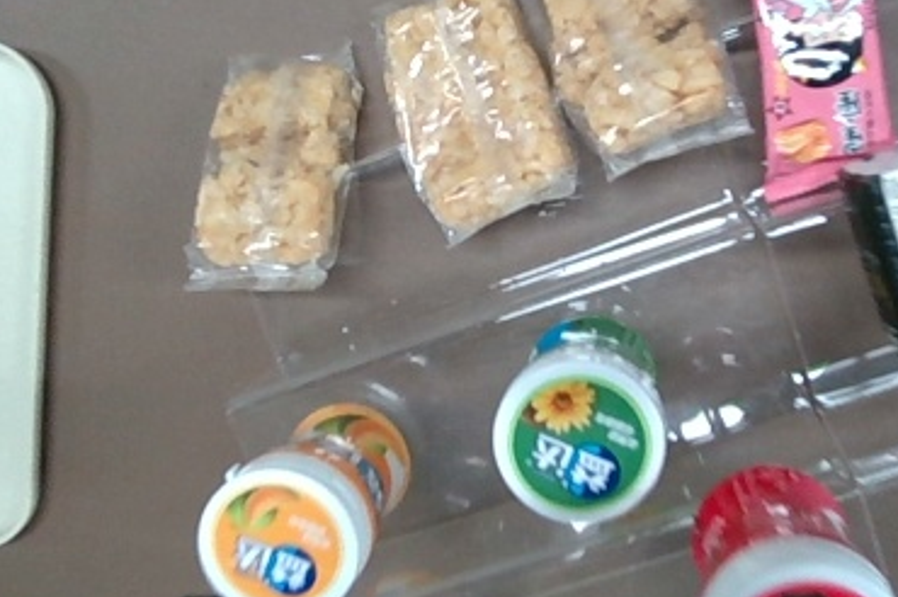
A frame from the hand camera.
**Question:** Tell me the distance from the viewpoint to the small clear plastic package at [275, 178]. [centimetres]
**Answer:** 41

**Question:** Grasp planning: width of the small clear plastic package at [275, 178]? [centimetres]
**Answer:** 6

